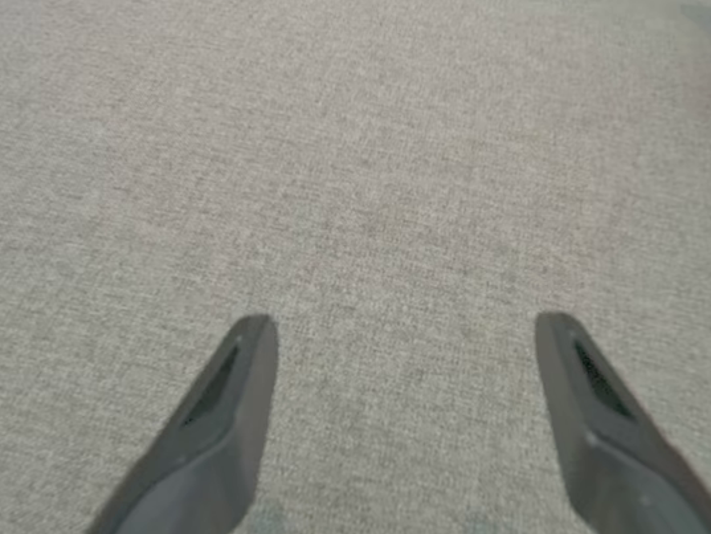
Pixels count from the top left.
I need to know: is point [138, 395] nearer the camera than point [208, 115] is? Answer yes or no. yes
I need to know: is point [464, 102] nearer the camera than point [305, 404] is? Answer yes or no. no
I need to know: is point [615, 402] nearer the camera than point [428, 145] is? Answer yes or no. yes
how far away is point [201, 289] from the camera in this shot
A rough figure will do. Roughly 17 cm.
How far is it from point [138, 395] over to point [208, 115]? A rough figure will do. About 10 cm, straight-line.
